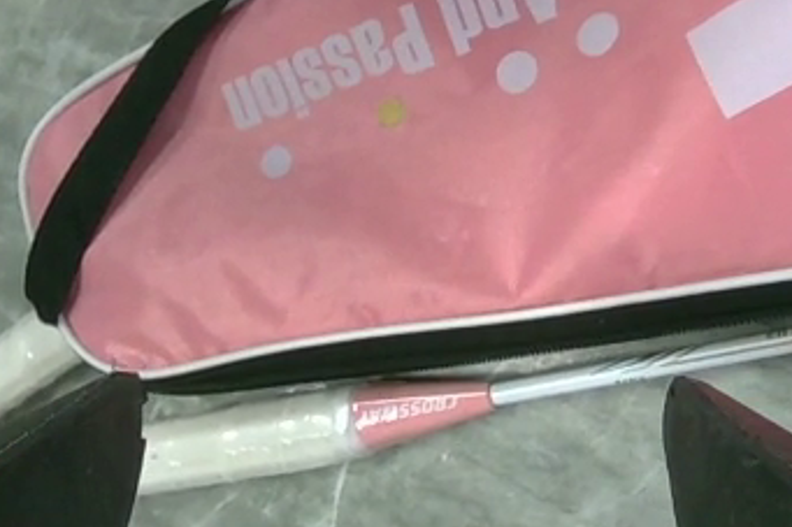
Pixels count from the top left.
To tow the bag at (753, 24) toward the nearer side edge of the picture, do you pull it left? No
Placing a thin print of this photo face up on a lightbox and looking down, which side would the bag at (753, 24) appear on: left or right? Right
